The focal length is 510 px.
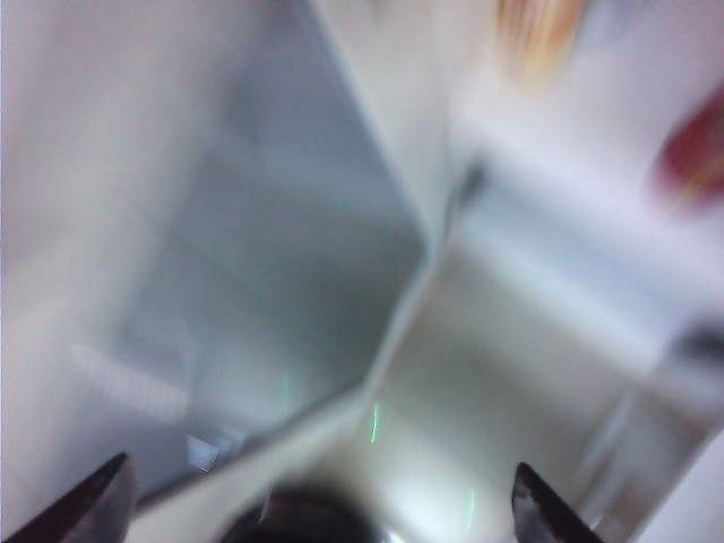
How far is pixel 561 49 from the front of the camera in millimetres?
460

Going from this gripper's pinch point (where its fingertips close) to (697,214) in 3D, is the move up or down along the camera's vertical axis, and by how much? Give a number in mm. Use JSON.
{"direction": "up", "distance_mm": 83}

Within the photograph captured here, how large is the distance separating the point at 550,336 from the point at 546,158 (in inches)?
15.81

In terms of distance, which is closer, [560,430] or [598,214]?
[598,214]

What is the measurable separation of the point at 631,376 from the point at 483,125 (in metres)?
0.487

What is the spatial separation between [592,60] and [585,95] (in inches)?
1.24

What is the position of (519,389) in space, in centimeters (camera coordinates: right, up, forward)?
(23.6, -18.7, 80.4)

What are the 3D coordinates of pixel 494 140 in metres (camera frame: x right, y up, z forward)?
(0.117, 0.119, 0.475)

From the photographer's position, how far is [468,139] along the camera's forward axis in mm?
482

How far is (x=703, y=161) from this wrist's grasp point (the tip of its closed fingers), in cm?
38.6

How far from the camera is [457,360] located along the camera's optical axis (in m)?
0.817

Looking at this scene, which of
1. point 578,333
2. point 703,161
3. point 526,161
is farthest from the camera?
point 578,333

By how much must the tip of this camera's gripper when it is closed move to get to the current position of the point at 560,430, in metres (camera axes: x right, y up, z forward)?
(0.303, -0.209, 0.695)

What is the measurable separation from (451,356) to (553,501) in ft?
2.443

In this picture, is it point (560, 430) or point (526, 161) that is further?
point (560, 430)

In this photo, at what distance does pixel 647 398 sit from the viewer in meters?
0.753

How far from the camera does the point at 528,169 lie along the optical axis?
0.467 m

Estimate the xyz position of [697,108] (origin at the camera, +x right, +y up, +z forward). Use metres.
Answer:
(0.275, 0.136, 0.432)

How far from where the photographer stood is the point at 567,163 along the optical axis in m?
0.459

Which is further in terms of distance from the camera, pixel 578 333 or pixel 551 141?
pixel 578 333

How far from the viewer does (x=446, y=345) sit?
2.681 feet

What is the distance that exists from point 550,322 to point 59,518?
78.2 cm

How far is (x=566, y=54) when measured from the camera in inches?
18.17

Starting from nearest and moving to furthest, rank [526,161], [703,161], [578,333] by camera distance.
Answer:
[703,161]
[526,161]
[578,333]

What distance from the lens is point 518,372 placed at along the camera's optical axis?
2.643 ft

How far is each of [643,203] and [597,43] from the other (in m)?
0.147
